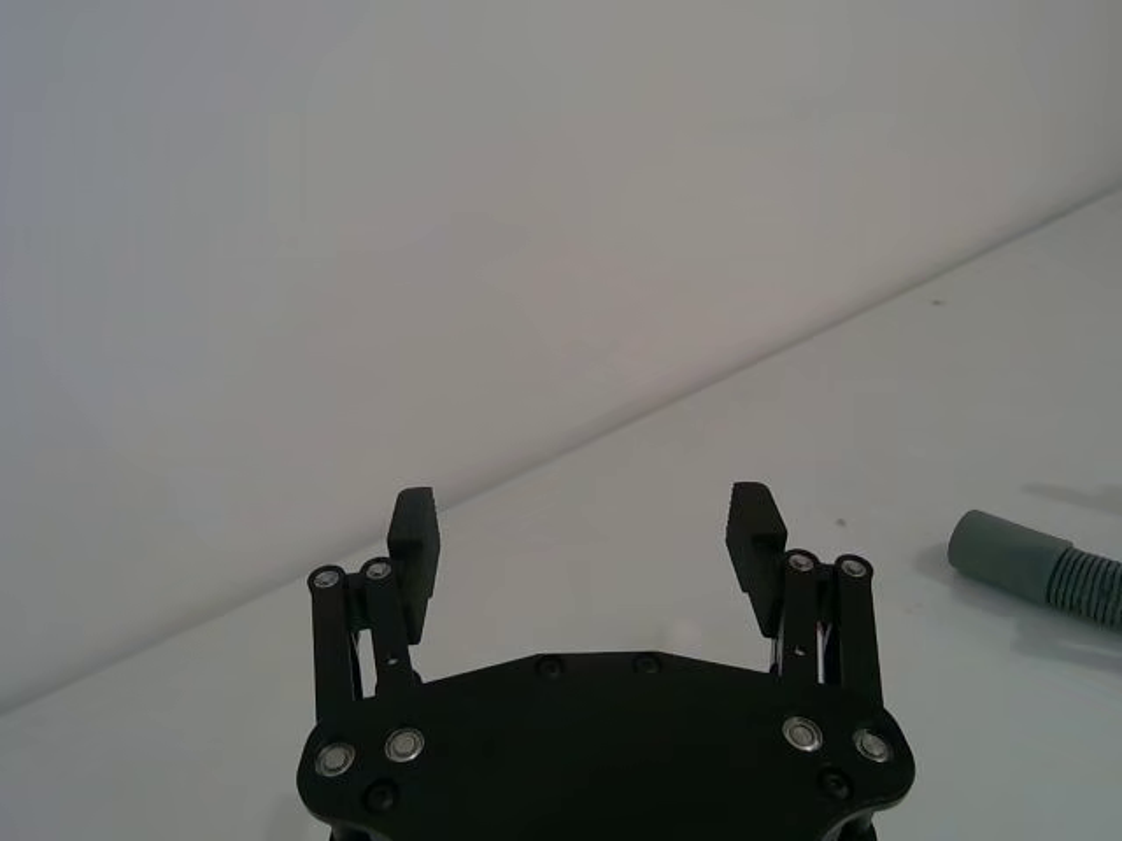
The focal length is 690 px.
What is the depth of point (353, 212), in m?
0.332
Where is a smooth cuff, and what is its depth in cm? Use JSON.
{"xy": [1005, 551], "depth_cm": 27.9}
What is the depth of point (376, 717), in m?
0.101
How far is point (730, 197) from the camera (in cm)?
46.0
